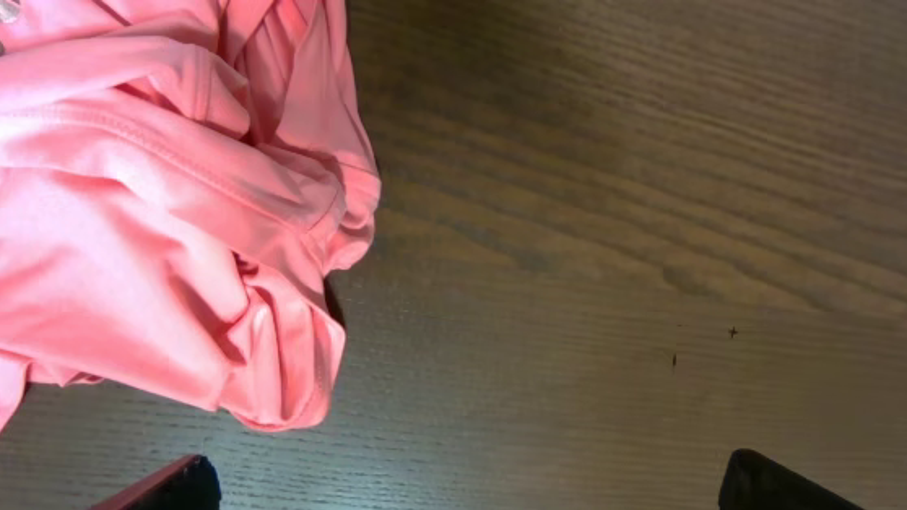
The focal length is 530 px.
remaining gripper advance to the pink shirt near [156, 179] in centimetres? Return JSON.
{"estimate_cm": 10.1}
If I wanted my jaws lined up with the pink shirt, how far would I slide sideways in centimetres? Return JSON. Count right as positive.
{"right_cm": -9.9}
